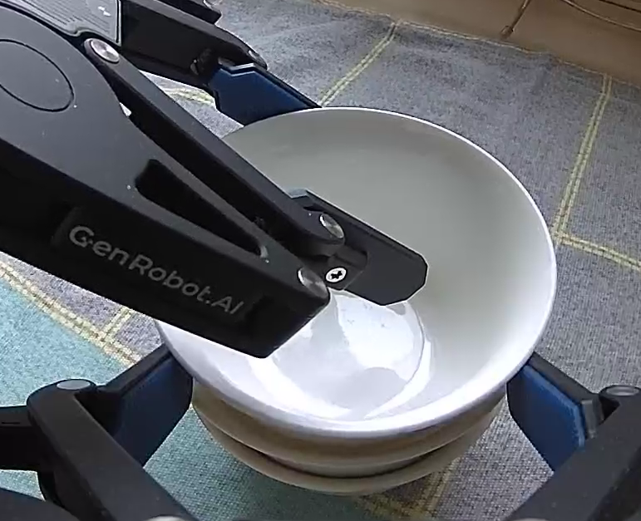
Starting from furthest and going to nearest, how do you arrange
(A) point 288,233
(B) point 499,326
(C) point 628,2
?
(C) point 628,2, (B) point 499,326, (A) point 288,233

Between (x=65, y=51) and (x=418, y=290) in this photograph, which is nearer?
(x=65, y=51)

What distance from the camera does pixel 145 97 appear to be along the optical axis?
4.33 inches

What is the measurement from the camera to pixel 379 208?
18.0 centimetres

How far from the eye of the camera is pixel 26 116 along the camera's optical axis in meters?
0.080

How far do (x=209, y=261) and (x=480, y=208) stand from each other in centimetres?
9.3

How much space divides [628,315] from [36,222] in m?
0.253

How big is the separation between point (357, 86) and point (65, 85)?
0.299 metres

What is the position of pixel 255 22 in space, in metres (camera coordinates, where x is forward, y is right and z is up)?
(0.430, -0.049, 0.174)

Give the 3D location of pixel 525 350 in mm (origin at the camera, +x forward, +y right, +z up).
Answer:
(124, 43, -19)

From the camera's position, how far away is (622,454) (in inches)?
2.87

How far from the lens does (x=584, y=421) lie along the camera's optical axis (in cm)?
9.6

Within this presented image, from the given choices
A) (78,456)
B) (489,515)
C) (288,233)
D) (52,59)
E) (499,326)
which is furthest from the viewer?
(489,515)

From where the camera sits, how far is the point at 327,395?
157 millimetres

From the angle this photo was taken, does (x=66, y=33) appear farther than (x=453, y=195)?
No

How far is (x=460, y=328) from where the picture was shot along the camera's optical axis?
16.3 centimetres

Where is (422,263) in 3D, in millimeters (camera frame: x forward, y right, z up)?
(156, 26, -1)

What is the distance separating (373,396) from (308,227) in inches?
2.17

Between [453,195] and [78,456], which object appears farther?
[453,195]

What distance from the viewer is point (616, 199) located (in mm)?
302

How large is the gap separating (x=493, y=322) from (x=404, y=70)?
0.884 feet

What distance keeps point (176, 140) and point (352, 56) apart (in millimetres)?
308

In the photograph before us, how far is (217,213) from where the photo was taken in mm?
103
